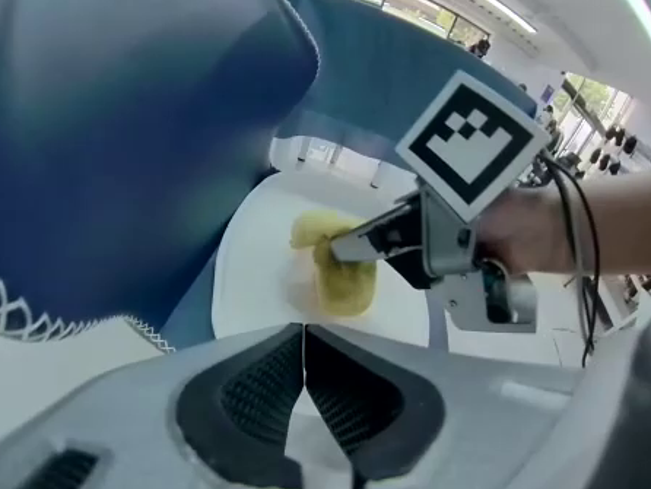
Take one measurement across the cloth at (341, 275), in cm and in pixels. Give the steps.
True size: about 11.8 cm
Opposite edges: (316, 210), (356, 313)
Size in pixels = sqrt((356 - 316)^2 + (313 - 210)^2) = 110 px
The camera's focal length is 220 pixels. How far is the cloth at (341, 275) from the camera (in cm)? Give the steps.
Distance = focal length * true size / size in pixels = 220 * 11.8 / 110 = 23.6 cm
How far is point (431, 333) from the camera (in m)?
0.28
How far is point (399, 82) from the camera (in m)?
0.39
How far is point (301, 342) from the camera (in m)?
0.10
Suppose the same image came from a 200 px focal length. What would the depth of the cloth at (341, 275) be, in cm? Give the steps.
Distance = focal length * true size / size in pixels = 200 * 11.8 / 110 = 21.5 cm
